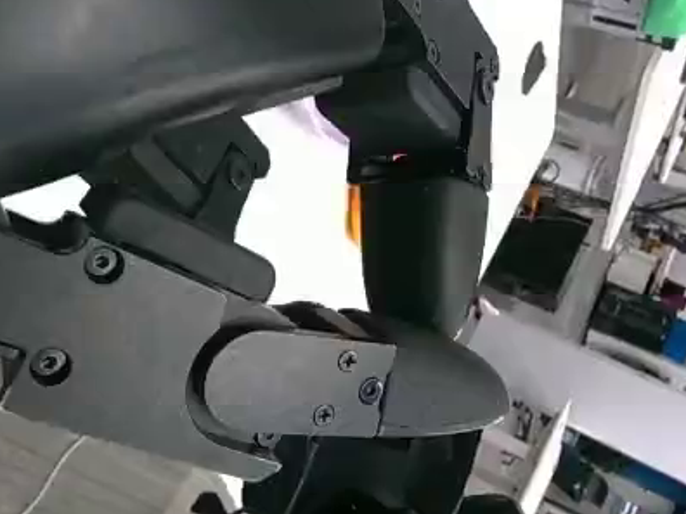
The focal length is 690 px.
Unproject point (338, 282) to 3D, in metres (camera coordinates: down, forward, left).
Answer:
(0.018, 0.484, 0.002)

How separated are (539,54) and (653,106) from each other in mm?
644

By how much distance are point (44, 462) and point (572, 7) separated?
1.307 meters

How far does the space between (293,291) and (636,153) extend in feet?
3.435

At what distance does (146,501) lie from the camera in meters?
1.785

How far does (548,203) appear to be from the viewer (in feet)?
8.933

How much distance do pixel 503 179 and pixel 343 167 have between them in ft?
1.259

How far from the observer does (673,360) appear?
4.606m

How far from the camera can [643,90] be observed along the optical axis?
1.088 meters

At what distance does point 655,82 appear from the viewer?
1.126 meters

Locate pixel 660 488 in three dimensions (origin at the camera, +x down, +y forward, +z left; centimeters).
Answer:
(158.6, 449.5, -215.7)

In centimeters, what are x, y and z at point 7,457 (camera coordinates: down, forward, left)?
(37.9, 133.4, 62.8)

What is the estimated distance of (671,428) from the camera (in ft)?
9.042

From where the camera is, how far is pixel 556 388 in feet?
9.802

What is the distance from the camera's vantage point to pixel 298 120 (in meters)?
0.364

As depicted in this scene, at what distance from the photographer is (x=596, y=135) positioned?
133.7 centimetres
